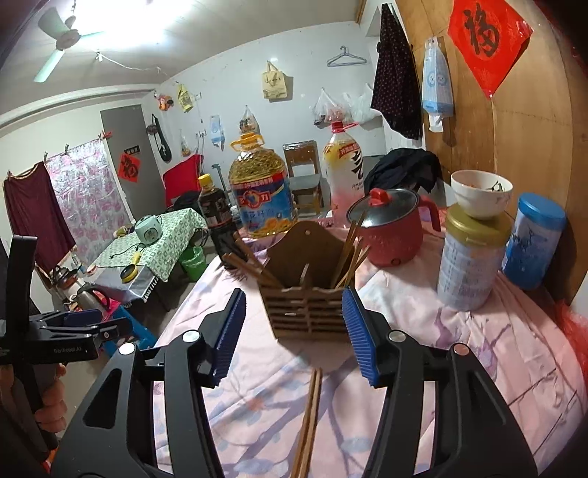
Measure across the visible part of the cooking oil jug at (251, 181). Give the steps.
Physical size ~ 16.1 cm
Endpoints: (230, 186), (286, 174)
Size in pixels = sqrt((286 - 230)**2 + (186 - 174)**2) = 57 px
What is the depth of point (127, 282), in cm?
121.2
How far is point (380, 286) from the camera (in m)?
0.439
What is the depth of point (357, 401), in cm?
25.1
